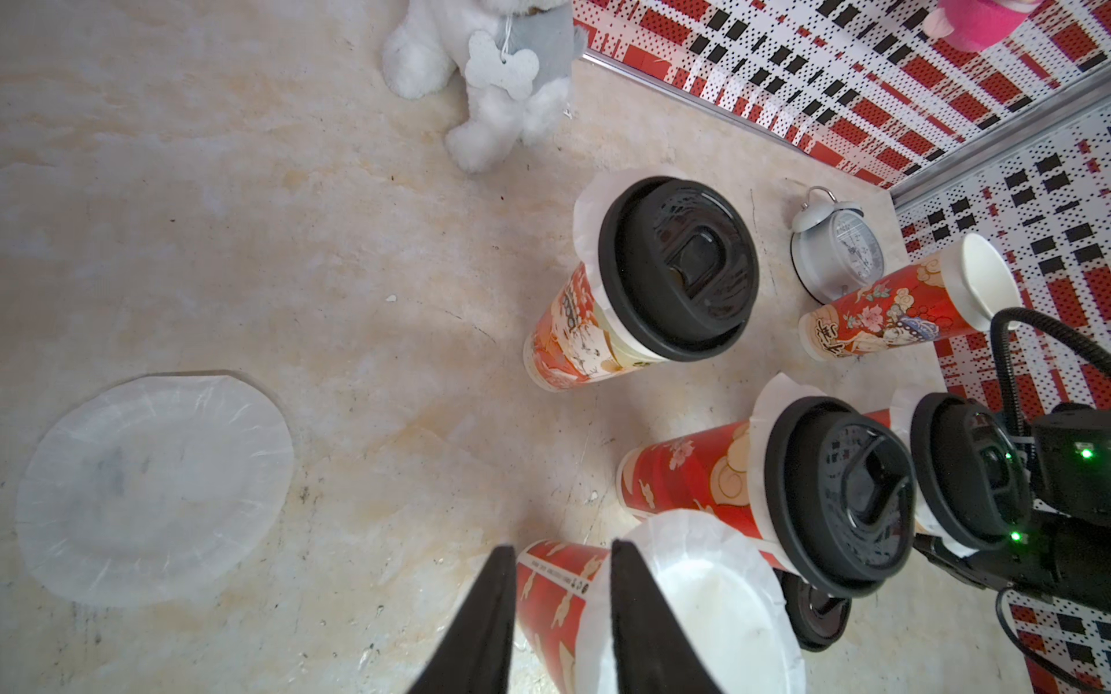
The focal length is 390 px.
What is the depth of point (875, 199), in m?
0.685
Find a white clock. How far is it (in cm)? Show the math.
Position in the image: (834, 246)
Opposite edges: (791, 258), (866, 224)
Apparent size = sqrt((866 - 791)**2 + (258 - 224)**2) = 82 px
True size ~ 11.1 cm
Depth = focal length * true size / apparent size = 390 * 11.1 / 82 = 52.8 cm
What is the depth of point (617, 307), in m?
0.177
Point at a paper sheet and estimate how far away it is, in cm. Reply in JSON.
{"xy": [154, 483], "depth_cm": 22.3}
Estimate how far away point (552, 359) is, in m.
0.278
